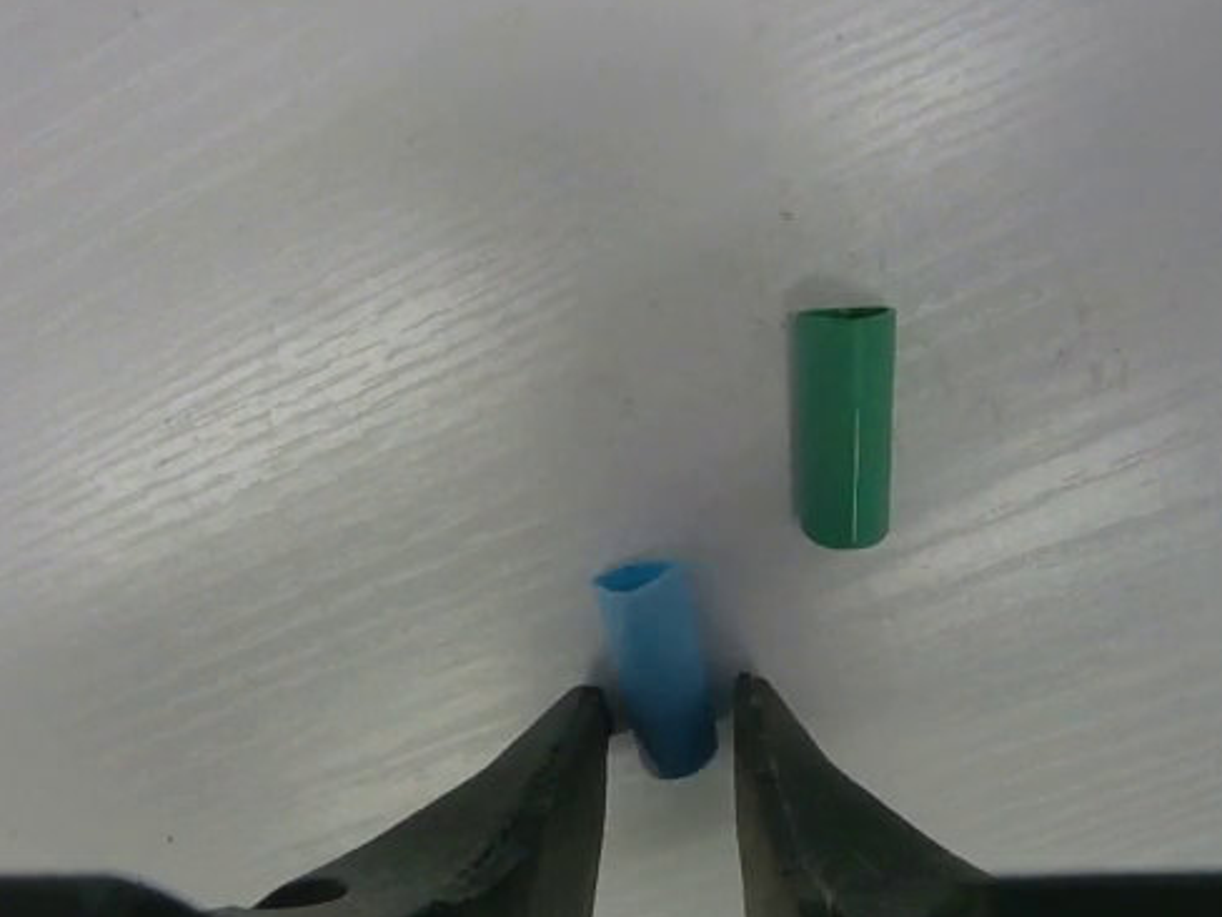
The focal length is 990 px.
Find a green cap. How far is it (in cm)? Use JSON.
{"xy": [840, 344], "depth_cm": 12.1}
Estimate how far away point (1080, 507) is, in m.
0.138
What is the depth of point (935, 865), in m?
0.079
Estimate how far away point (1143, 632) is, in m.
0.145
